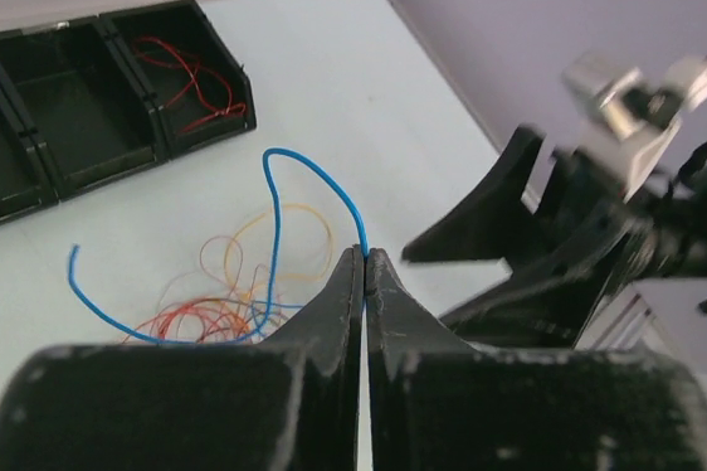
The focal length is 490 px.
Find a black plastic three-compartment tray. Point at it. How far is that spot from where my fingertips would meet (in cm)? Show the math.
Where the fingertips would meet: at (364, 255), depth ≈ 14.9 cm
Black plastic three-compartment tray: at (71, 107), depth ≈ 58.0 cm
Ahead = object depth − fingertip depth = 58.0 − 14.9 = 43.1 cm
Right of the fingertips ≈ -35.5 cm
Down from the fingertips ≈ -12.3 cm
Straight-line distance = √(ahead² + right² + down²) = √(43.1² + (-35.5)² + (-12.3)²) = 57.2 cm
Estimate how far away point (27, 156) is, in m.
0.474
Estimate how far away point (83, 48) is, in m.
0.581
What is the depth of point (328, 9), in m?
0.856
